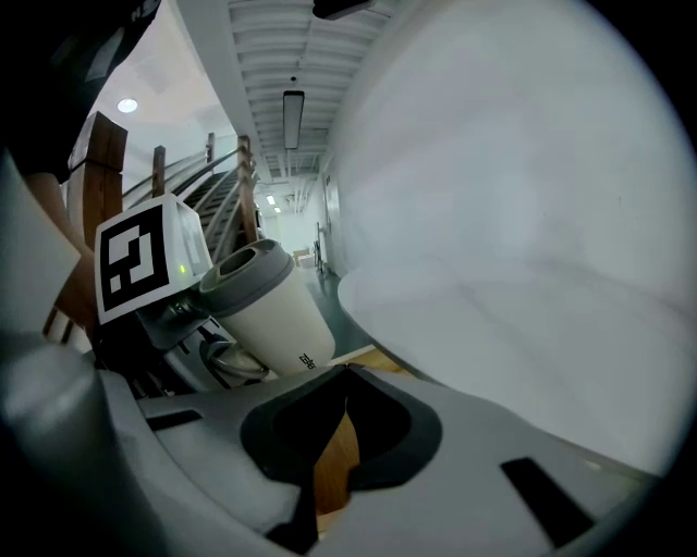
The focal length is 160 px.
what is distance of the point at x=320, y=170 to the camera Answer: Roughly 303.1 cm from the viewpoint.
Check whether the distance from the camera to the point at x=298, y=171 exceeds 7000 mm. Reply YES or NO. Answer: NO
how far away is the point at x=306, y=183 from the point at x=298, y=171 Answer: It's about 48.1 cm.
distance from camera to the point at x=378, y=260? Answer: About 149.2 cm from the camera.
